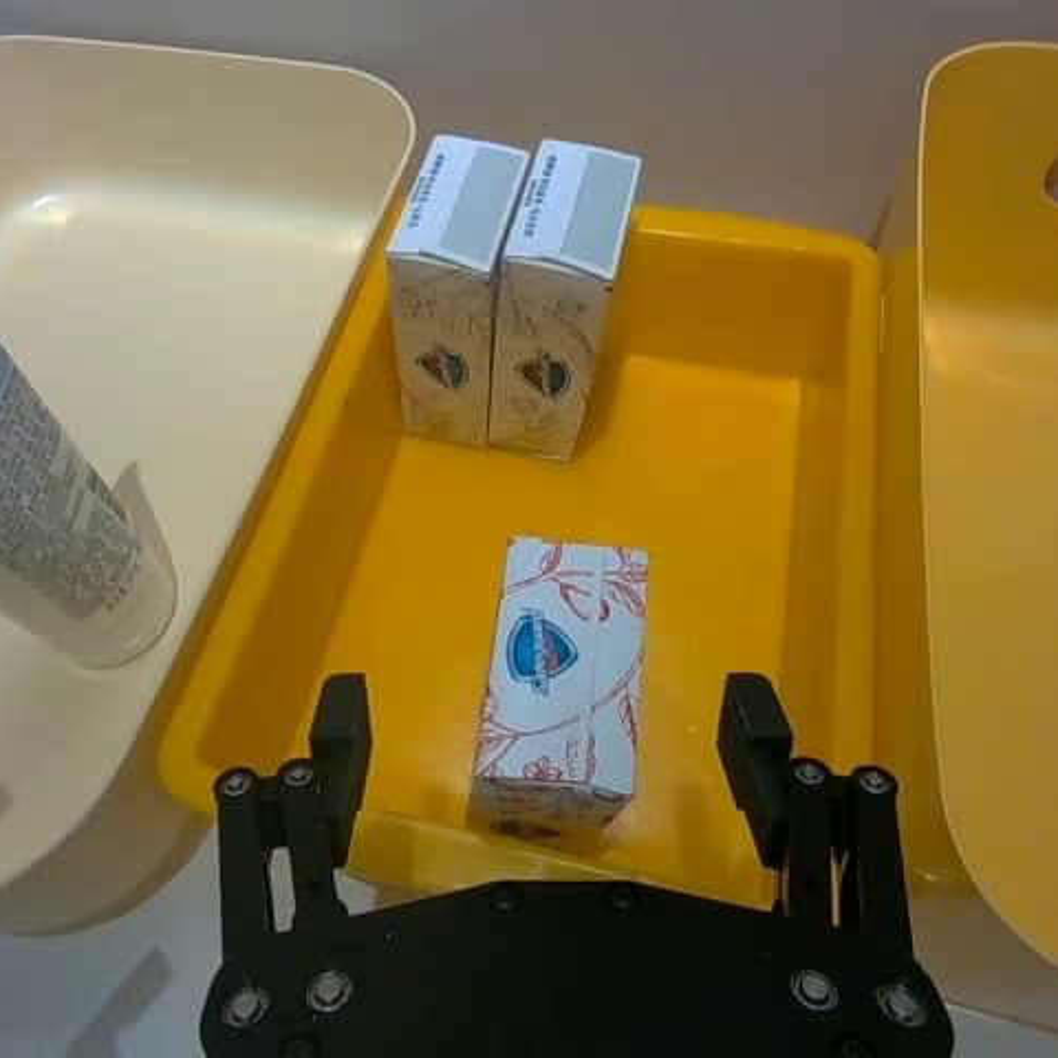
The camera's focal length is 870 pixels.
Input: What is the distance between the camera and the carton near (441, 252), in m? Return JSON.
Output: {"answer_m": 0.269}
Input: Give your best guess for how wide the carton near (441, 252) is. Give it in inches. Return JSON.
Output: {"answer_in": 1.3}
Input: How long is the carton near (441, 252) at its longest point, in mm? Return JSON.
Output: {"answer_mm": 109}
